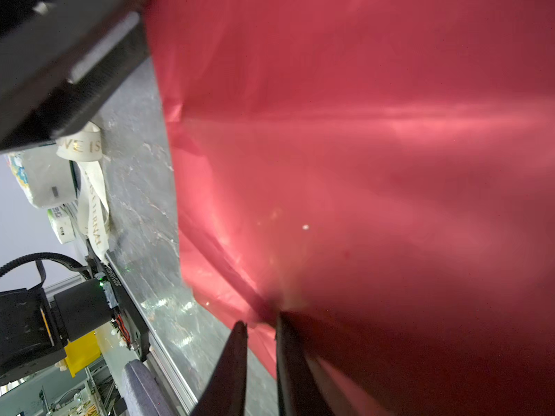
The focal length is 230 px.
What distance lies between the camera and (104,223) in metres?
0.251

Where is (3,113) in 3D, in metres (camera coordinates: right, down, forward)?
(-0.077, -0.025, 0.059)

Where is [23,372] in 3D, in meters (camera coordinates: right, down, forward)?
(-0.265, 0.161, 0.229)

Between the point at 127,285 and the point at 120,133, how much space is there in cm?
19.6

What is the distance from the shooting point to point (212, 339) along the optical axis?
0.160 meters

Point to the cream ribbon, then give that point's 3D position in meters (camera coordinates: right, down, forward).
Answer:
(93,201), at (-0.220, -0.007, 0.262)

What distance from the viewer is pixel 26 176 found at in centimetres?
29.1

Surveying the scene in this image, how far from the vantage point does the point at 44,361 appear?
23.7 cm

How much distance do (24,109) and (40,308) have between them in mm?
298

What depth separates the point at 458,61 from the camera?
1.63 inches

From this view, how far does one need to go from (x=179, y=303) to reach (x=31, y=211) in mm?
537

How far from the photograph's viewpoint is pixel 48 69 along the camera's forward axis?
2.36 inches

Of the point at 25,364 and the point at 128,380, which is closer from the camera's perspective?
the point at 25,364

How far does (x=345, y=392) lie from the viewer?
0.292 ft

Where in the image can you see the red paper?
[374,180]

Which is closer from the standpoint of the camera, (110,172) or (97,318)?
(110,172)

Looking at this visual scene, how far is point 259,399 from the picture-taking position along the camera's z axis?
13.8 cm

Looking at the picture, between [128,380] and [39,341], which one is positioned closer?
[39,341]

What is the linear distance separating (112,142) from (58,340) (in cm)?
22.7
